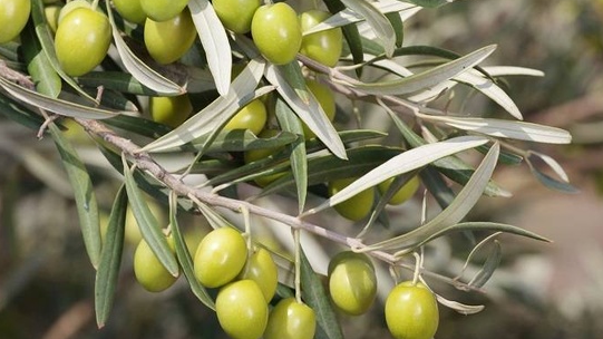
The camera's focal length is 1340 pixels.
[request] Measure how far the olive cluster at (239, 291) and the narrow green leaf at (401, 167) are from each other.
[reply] about 6.9 centimeters
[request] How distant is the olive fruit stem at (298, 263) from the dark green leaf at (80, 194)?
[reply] about 8.4 centimeters
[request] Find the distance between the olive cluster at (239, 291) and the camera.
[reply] about 44.3 centimeters
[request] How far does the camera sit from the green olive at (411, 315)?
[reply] about 44.4 centimeters
